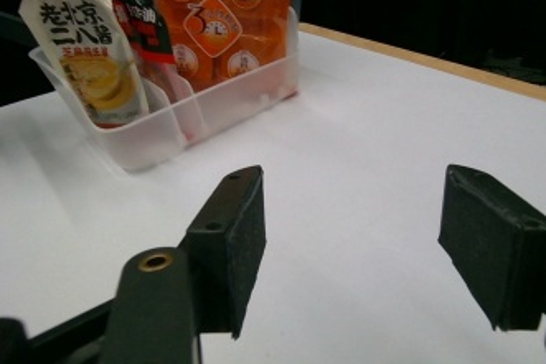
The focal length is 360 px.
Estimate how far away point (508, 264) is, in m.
0.073
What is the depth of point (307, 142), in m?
0.346
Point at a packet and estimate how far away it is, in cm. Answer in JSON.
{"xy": [66, 14], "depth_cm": 25.8}
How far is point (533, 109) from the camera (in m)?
0.366
